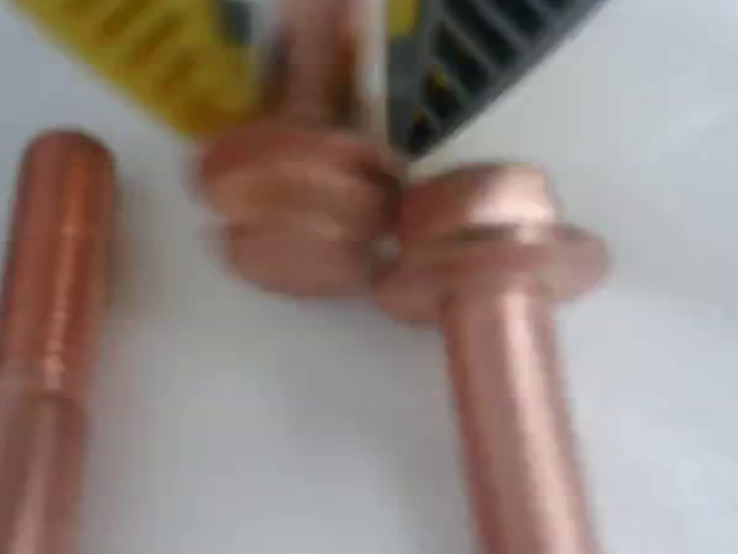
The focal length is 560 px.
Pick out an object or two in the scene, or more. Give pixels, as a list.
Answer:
- white sheet (289, 477)
- copper bolt (303, 206)

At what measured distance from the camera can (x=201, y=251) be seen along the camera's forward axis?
11.4 cm

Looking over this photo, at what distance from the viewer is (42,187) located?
98mm

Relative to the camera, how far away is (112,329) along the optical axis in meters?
0.12

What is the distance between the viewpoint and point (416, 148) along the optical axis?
0.313 ft

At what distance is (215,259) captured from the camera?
0.375 ft
